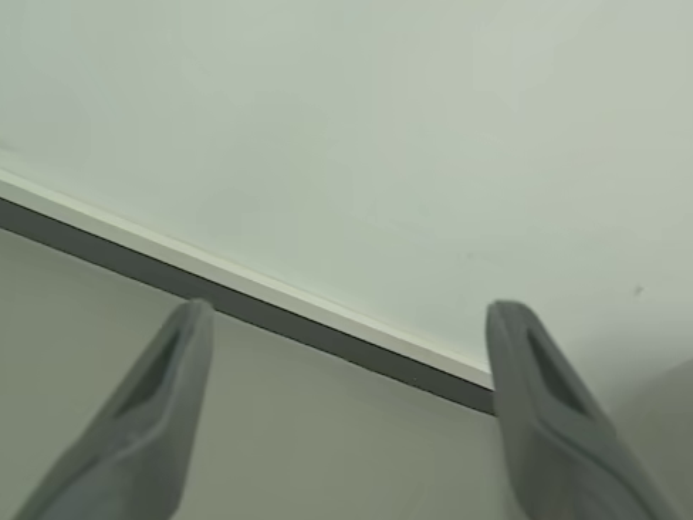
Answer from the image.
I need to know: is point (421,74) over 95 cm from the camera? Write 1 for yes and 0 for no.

0

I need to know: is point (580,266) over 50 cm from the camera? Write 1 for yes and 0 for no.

1

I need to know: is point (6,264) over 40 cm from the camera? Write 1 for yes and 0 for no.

1

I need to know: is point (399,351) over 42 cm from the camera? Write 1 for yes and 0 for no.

1

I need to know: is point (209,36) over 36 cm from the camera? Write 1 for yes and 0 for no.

1

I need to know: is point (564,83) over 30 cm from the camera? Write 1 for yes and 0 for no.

1

